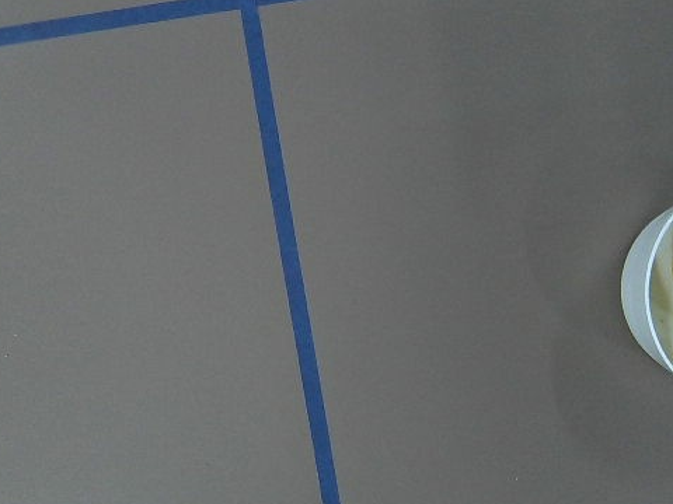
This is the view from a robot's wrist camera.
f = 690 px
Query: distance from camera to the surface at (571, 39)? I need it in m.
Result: 0.379m
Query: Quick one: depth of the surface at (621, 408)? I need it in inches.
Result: 14.8in
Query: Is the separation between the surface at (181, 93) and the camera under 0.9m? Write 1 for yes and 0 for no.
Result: 1
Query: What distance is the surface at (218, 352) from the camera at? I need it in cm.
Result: 37.0cm
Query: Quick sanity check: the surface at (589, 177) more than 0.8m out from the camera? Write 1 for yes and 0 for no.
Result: 0
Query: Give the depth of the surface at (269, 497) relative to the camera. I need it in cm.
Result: 36.9cm
